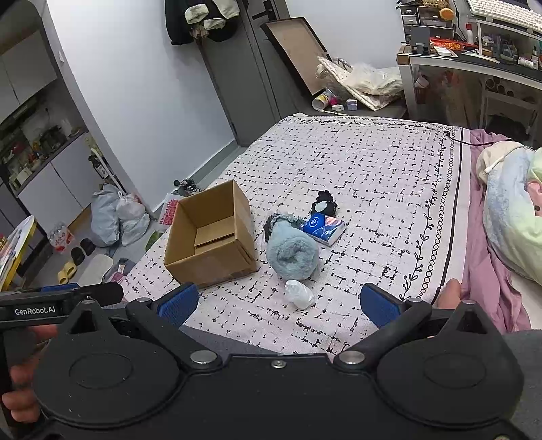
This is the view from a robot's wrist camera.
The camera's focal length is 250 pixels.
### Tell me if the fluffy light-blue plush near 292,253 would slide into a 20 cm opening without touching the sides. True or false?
True.

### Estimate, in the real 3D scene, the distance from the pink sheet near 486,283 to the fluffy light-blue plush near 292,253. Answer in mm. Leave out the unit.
308

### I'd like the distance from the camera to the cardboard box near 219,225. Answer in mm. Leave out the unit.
602

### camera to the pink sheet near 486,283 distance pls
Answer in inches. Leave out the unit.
10.5

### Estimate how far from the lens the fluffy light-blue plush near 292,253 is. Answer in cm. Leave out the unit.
38.6

